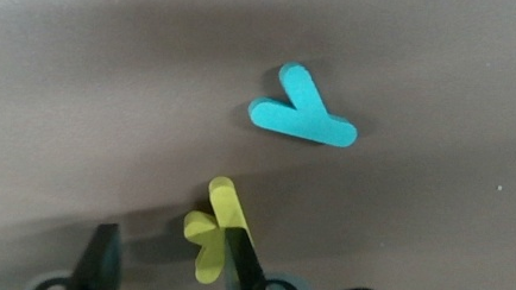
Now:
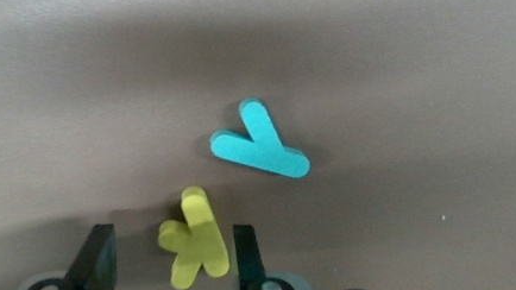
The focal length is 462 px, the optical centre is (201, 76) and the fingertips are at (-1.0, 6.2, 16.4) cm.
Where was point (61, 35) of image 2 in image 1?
[61, 16]
